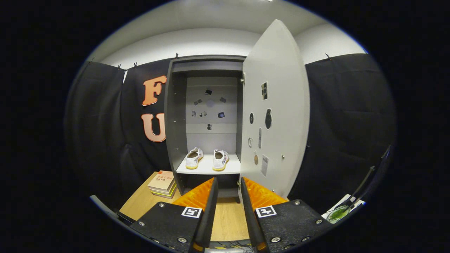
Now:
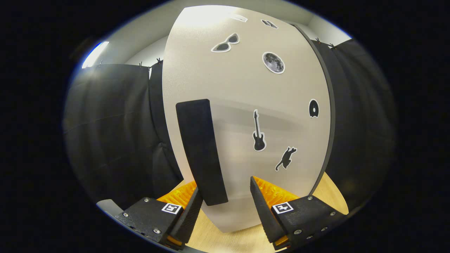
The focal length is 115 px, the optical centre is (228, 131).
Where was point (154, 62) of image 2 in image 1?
[130, 66]
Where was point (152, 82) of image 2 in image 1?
[125, 85]
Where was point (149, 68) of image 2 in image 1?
[125, 71]
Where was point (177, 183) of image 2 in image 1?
[141, 181]
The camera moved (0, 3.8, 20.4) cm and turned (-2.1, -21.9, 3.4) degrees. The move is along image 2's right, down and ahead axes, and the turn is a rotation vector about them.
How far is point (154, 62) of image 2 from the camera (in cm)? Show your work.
In image 1: (130, 66)
Lens distortion: too large to triangulate
Depth ≈ 82.9 cm
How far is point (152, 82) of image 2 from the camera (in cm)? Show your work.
In image 1: (125, 85)
Lens distortion: too large to triangulate
Depth ≈ 87.7 cm
